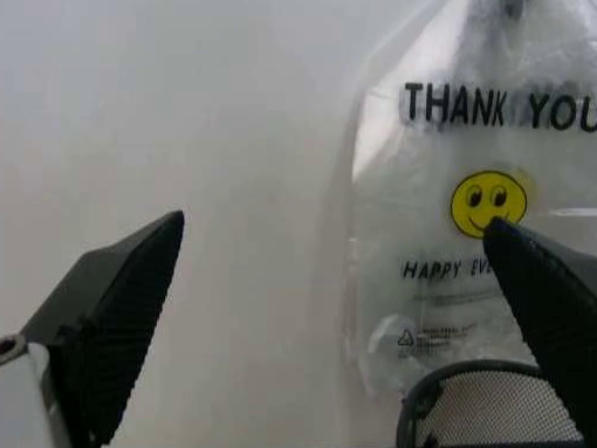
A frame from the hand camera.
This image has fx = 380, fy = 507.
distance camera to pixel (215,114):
17.3 inches.
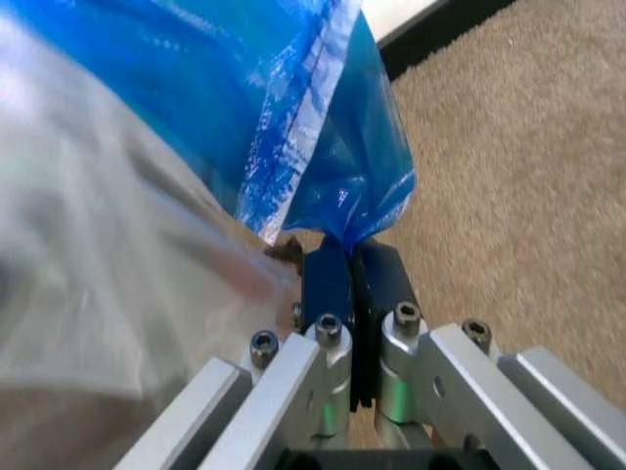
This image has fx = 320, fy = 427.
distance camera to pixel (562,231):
10.5 inches.
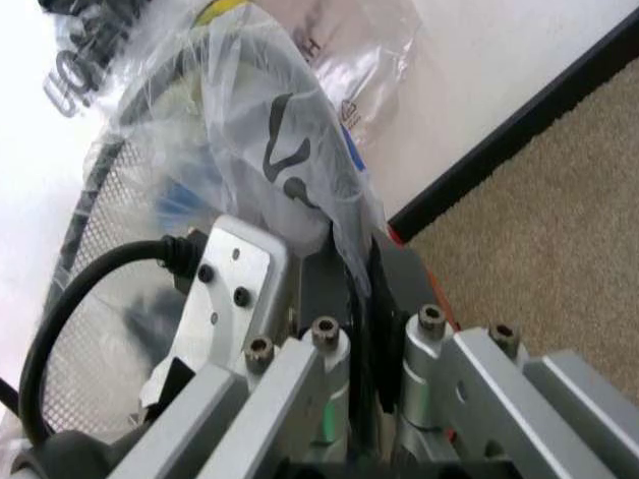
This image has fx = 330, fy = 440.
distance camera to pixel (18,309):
19.7 inches.
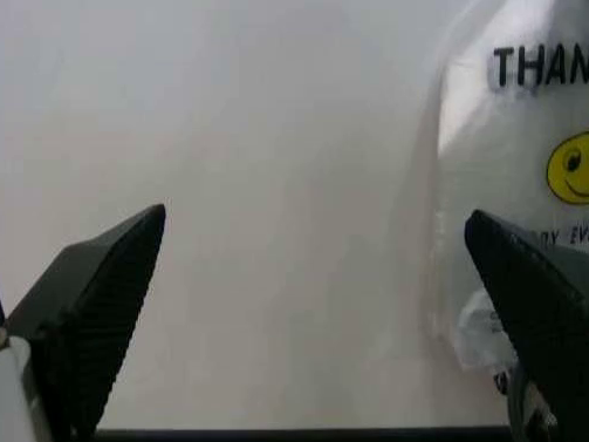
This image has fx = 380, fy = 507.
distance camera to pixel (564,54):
15.2 inches.
